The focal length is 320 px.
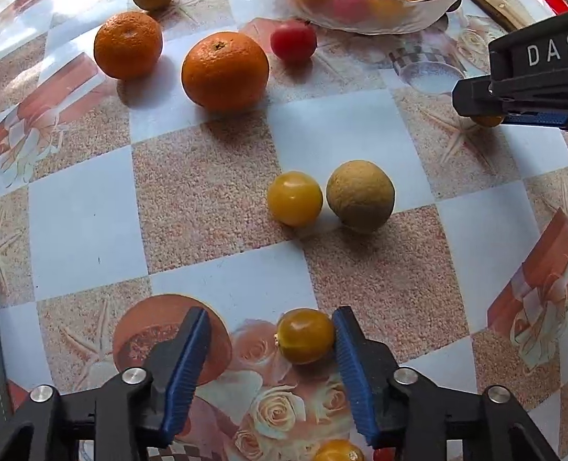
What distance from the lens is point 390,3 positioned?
0.375ft

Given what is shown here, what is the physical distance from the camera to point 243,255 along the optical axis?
13.1 centimetres

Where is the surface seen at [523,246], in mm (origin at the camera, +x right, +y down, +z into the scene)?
(127, 8, 137)

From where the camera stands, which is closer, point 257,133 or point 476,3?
point 257,133

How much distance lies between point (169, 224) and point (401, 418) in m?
0.114

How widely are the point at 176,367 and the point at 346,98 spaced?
0.138 meters

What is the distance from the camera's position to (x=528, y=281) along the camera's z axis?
0.438 ft

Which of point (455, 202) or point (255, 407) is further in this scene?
point (455, 202)

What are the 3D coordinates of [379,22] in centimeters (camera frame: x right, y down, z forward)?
(4.8, -10.2, 13.0)

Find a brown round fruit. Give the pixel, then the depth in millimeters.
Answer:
(360, 195), 115 millimeters

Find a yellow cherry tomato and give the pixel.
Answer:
[305, 337]

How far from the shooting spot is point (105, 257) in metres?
0.128

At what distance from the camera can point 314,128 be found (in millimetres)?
144

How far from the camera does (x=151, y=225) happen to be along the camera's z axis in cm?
13.2

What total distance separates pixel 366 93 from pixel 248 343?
0.427 ft

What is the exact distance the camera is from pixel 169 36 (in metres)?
0.154

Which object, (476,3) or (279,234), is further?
(476,3)

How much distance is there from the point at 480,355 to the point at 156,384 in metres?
0.139

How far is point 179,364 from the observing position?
0.079 meters

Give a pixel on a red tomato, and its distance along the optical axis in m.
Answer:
[293,40], 0.136 m
